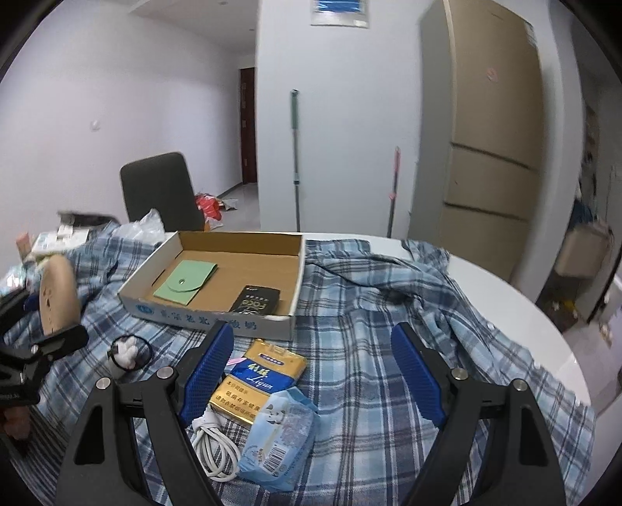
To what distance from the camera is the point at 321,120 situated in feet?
3.861

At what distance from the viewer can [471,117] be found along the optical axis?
641 mm

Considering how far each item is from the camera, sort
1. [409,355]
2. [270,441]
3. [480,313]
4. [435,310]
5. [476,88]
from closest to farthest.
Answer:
[409,355]
[270,441]
[435,310]
[480,313]
[476,88]

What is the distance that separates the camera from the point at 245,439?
151 millimetres

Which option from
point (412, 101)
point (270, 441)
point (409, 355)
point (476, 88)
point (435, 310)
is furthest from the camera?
point (412, 101)

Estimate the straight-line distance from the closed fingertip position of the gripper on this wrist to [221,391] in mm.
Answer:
116

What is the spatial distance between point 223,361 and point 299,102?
1398mm

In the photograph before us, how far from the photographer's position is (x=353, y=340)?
0.804ft

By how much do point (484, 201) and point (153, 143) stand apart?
2.592 meters

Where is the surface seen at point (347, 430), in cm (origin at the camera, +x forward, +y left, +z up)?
(15.6, -3.0, -13.7)

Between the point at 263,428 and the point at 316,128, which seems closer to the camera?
the point at 263,428

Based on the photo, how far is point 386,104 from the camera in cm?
107.5

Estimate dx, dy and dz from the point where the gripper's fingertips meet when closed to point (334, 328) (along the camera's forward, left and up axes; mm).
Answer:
(144, -29, -44)

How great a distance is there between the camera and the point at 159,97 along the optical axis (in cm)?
160.7

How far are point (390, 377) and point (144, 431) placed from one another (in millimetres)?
245

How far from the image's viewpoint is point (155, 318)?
25.4 centimetres

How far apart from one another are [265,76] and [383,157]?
840mm

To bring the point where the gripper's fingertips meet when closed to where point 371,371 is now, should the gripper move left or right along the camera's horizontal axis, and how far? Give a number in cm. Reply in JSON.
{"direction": "right", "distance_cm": 6.1}

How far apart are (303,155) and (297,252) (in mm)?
1069

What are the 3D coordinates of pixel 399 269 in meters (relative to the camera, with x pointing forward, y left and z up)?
(0.305, -0.121, -0.013)

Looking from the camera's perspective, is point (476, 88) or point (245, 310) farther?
point (476, 88)

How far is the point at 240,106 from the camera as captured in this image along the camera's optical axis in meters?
3.363

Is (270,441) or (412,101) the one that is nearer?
(270,441)

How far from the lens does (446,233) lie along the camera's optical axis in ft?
2.978

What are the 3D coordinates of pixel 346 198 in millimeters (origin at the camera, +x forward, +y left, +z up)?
(1384, -220, 369)

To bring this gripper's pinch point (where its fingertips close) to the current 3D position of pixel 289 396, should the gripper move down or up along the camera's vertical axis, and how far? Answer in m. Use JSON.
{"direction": "down", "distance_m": 0.064}

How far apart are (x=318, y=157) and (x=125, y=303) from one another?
1259 mm
